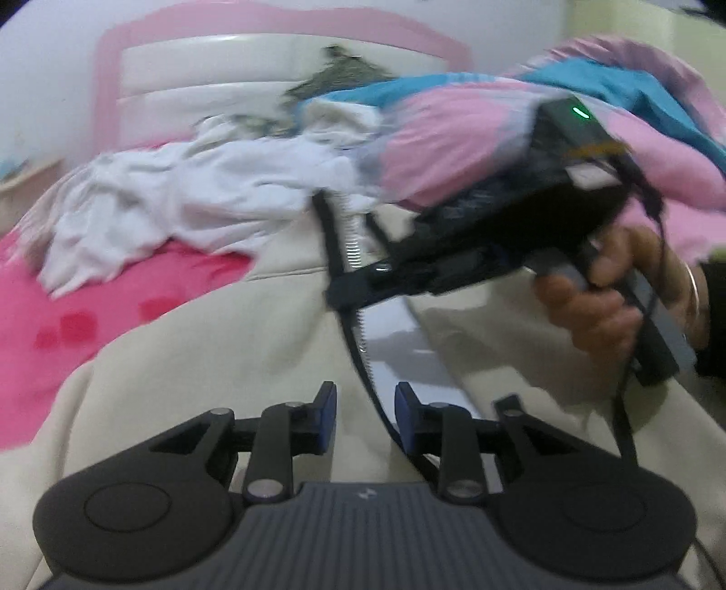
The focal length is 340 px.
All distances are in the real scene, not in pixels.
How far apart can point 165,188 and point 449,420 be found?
39.4 centimetres

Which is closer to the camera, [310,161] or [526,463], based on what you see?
[526,463]

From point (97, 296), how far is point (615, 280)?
0.41m

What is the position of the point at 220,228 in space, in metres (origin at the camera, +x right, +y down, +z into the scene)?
(-0.165, -0.090, 0.348)

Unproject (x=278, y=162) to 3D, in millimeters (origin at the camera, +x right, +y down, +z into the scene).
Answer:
(-112, -183, 388)

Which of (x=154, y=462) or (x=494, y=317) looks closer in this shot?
(x=154, y=462)

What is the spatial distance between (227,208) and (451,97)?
1.068ft

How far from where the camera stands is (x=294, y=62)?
90.8 cm

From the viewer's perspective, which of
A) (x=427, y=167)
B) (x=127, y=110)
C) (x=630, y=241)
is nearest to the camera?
(x=630, y=241)

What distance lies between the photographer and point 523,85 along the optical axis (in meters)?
0.35

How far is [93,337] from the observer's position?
0.22 m

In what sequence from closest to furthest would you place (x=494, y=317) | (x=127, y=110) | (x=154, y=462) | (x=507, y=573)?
1. (x=507, y=573)
2. (x=154, y=462)
3. (x=494, y=317)
4. (x=127, y=110)

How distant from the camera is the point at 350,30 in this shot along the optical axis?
91.3 centimetres

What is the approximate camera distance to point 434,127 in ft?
1.30

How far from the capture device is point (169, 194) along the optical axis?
1.087 ft

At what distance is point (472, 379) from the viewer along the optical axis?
0.22 meters

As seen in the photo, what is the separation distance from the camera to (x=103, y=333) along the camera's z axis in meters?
0.23

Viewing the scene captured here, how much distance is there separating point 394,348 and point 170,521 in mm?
203

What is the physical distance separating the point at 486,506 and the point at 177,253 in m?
0.39

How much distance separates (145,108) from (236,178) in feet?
2.89

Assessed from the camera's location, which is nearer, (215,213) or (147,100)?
(215,213)

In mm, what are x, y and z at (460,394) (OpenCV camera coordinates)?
(60, 56, 212)

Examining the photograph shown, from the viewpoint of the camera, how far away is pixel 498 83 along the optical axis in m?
0.37
